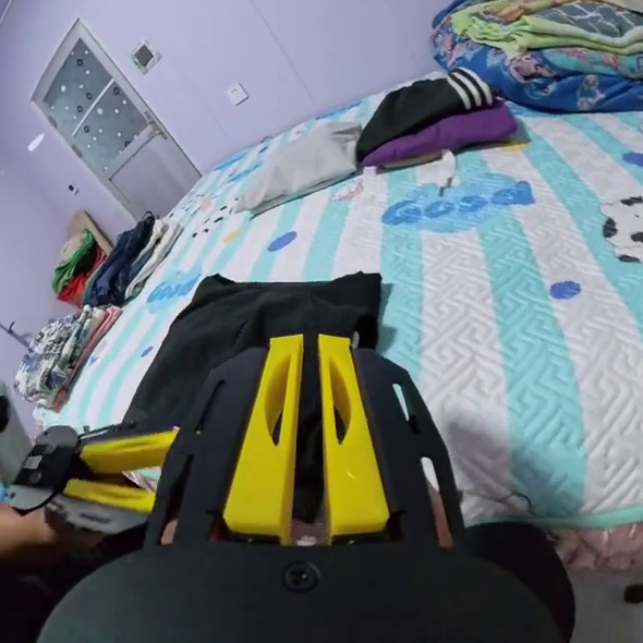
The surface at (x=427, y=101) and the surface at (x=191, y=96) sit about 1667 millimeters from each other.
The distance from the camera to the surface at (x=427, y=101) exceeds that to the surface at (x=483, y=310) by 274 millimeters.
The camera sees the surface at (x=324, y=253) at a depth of 549 millimeters.
